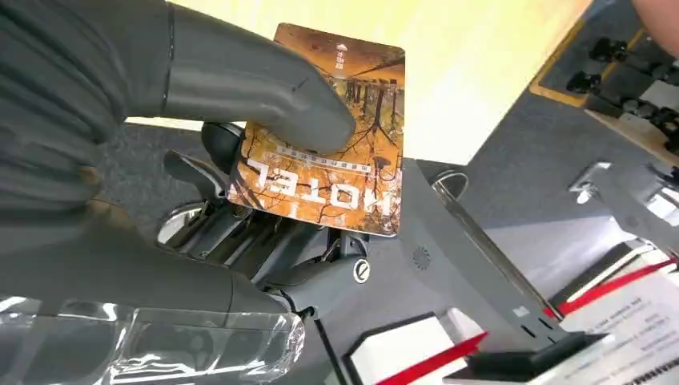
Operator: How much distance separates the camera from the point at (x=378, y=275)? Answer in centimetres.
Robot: Estimated at 247.6 centimetres.
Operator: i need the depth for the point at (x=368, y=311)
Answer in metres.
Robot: 2.895 metres from the camera.
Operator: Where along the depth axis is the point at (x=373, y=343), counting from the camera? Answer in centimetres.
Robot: That's 325.8 centimetres.
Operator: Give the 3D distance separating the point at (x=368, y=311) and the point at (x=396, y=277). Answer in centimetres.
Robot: I'd say 46.8 centimetres.
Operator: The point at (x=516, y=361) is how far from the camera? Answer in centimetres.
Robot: The depth is 98.4 centimetres.
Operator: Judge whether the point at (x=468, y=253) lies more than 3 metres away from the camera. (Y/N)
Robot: N
